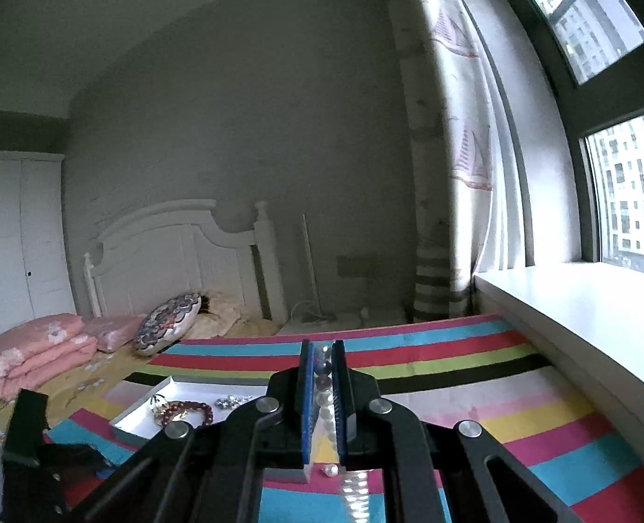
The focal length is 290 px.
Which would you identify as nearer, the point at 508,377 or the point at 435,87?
the point at 508,377

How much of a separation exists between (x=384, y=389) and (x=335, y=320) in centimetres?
81.4

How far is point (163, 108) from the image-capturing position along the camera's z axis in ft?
4.546

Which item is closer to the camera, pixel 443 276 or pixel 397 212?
pixel 443 276

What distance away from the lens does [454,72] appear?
568 mm

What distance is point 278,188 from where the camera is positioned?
129.3 centimetres

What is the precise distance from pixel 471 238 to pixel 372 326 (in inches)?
20.69

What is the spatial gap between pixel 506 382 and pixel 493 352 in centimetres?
9.7

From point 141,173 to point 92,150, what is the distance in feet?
2.394

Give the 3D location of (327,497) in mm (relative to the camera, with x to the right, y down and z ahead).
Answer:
(6, 215, 199)

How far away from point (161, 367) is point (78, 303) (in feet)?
6.835

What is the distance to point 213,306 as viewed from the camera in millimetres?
1258

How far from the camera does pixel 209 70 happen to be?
51.05 inches

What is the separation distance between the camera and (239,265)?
1367 mm

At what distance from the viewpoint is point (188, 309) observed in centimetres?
108.8

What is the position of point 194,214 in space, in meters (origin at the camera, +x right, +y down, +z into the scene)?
(-0.659, -0.249, 1.387)

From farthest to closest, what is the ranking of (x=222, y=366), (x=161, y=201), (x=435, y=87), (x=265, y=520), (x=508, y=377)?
(x=161, y=201) → (x=435, y=87) → (x=222, y=366) → (x=508, y=377) → (x=265, y=520)

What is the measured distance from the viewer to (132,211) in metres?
1.498

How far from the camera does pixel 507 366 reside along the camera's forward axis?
0.349 metres

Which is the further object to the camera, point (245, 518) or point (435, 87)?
point (435, 87)

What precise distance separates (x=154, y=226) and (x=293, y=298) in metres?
0.919

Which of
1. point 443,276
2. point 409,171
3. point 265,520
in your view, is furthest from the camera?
point 409,171

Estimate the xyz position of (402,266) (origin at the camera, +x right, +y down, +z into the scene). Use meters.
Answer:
(0.348, 0.018, 1.220)
